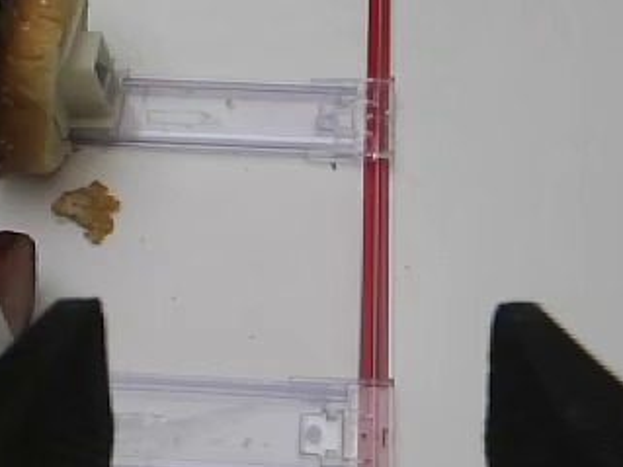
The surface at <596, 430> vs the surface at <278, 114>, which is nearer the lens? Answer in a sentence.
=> The surface at <596, 430> is the nearer one.
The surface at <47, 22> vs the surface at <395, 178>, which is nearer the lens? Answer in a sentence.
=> The surface at <47, 22> is the nearer one.
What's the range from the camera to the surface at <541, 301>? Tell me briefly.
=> Maybe 36.0 centimetres.
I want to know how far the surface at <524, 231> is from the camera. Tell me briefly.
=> Around 37.4 centimetres.
